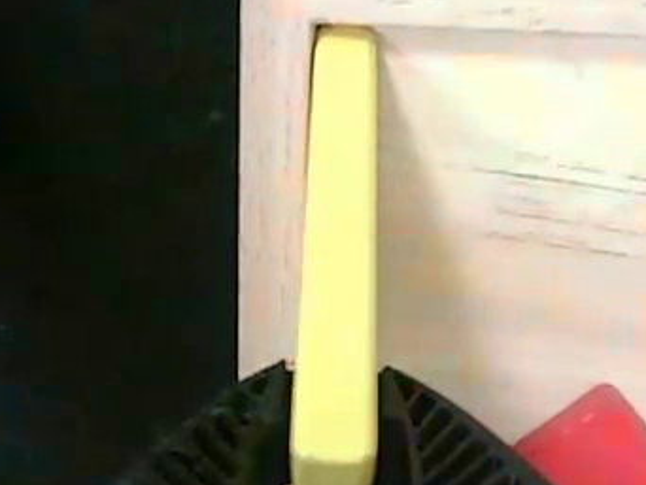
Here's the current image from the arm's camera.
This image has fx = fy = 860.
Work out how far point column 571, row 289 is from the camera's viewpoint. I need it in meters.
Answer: Approx. 0.140 m
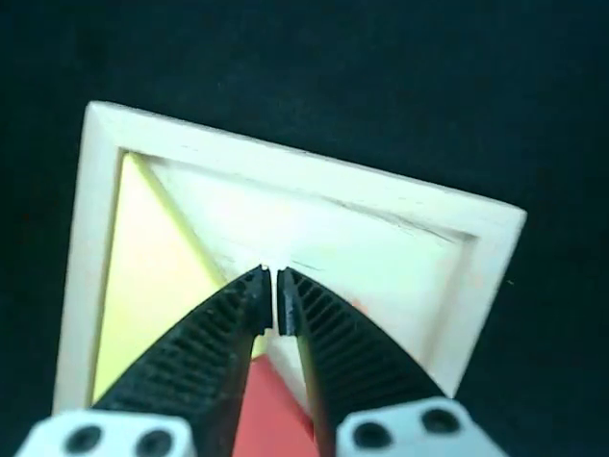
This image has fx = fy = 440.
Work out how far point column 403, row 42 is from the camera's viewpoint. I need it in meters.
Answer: Approx. 0.121 m
